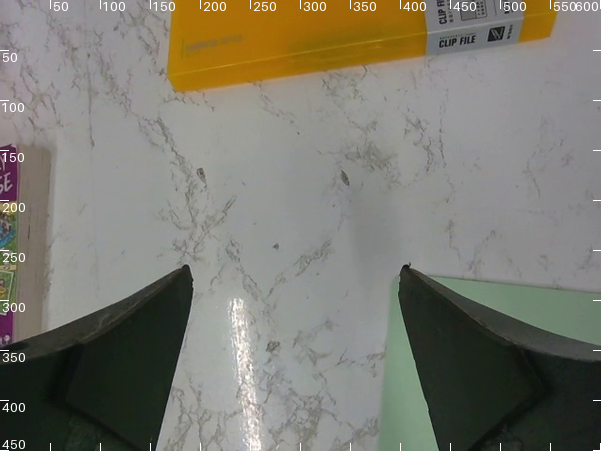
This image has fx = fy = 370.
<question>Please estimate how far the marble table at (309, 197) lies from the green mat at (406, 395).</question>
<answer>About 172 mm.</answer>
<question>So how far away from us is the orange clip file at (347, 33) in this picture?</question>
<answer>About 300 mm.</answer>
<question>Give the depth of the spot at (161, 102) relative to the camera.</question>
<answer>About 346 mm.</answer>
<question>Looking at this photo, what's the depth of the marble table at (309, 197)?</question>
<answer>About 309 mm.</answer>
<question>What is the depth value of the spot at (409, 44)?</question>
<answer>About 295 mm.</answer>
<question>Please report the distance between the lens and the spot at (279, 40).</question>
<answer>About 310 mm.</answer>
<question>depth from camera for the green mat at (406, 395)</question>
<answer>About 278 mm.</answer>
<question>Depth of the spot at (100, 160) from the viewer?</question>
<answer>About 351 mm.</answer>
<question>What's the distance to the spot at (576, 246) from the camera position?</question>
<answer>About 268 mm.</answer>
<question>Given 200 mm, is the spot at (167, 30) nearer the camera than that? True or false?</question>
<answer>False.</answer>
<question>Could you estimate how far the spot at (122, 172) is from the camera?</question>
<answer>About 345 mm.</answer>
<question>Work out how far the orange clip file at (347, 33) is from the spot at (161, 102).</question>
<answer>About 181 mm.</answer>
